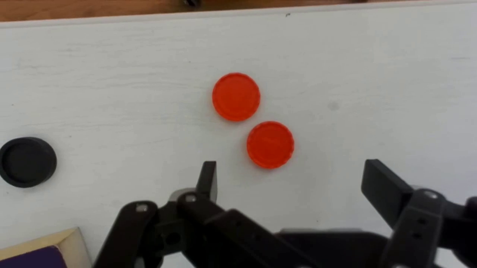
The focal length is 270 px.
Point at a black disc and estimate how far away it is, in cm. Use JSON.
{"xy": [26, 162], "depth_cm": 16.9}
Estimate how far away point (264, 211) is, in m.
0.188
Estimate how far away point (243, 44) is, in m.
0.180
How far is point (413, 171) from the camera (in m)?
0.195
